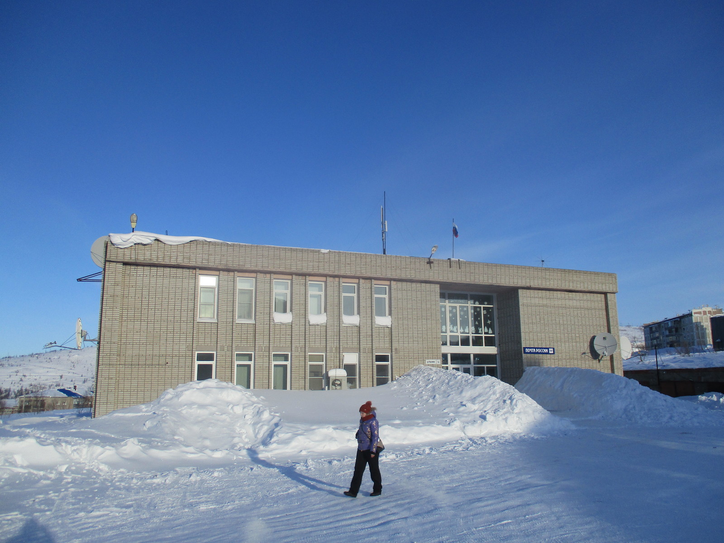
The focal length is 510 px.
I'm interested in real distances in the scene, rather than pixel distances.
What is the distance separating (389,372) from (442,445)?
29.4 feet

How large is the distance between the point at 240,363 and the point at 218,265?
3.58 m

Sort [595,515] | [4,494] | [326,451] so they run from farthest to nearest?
[326,451]
[4,494]
[595,515]

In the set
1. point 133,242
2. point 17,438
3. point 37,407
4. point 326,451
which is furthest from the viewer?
point 37,407

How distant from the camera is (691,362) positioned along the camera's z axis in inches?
1443

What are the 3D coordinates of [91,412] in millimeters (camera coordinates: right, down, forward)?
(-9521, 4964, 17797)

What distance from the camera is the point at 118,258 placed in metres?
16.8

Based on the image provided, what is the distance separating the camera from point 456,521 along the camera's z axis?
5.59m

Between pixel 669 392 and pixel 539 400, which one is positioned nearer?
pixel 539 400

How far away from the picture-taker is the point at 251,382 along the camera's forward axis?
1800 centimetres

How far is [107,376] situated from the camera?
53.1ft

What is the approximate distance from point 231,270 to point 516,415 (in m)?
10.9

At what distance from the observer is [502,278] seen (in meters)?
22.1

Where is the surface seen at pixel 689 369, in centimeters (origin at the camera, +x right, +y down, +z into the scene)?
(1591, 474, 2456)

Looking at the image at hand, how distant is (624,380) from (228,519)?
15.0 meters

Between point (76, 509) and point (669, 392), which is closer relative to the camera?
point (76, 509)

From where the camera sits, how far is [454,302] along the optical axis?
23.1 meters

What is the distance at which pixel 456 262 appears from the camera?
70.4ft

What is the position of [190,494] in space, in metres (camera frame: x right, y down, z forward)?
(-2.44, 3.18, 7.20)

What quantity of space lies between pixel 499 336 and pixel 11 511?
2023cm

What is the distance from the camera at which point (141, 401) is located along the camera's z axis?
16453 millimetres

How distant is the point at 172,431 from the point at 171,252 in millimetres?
7827

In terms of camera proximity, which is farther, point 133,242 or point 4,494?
point 133,242
